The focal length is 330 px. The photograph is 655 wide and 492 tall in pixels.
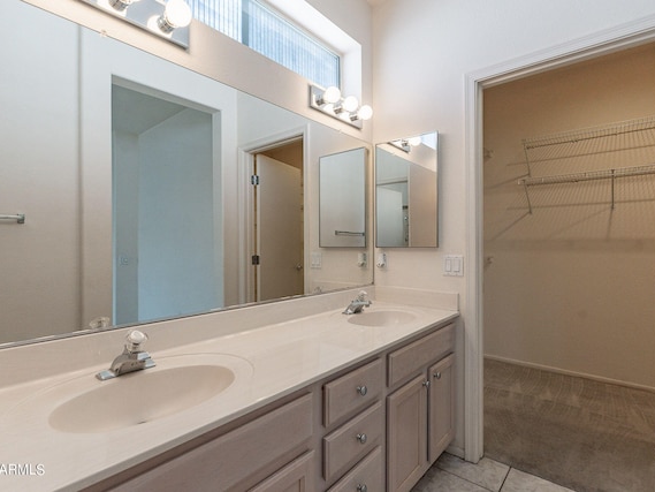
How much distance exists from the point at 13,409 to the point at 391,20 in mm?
2528

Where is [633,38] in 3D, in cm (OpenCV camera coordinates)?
(128, -87, 139)

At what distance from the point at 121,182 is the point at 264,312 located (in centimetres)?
77

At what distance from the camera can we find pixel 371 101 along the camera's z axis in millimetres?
2220

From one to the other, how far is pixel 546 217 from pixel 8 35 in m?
3.52

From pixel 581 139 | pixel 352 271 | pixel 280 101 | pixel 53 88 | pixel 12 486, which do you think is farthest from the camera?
pixel 581 139

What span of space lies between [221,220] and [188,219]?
0.14 meters

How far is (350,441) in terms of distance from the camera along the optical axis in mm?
1111

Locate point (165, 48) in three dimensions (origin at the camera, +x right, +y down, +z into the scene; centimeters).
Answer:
(-61, -74, 126)

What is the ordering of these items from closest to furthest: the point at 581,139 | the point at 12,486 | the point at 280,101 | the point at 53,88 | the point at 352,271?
1. the point at 12,486
2. the point at 53,88
3. the point at 280,101
4. the point at 352,271
5. the point at 581,139

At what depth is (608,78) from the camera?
8.87ft

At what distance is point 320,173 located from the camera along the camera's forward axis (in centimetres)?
194

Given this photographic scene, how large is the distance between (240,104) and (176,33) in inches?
13.3

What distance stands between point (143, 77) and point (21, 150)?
461 millimetres

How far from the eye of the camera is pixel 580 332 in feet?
9.30

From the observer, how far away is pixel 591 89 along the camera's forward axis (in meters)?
2.79

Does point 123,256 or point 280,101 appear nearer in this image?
point 123,256

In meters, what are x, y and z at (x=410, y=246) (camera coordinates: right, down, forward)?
(0.50, 0.00, 2.02)

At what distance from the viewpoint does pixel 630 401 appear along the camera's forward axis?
242cm

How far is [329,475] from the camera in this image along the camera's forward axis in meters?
1.03

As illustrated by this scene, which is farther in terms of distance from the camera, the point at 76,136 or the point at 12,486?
the point at 76,136

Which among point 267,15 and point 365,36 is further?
point 365,36

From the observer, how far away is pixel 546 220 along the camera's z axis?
2992 mm
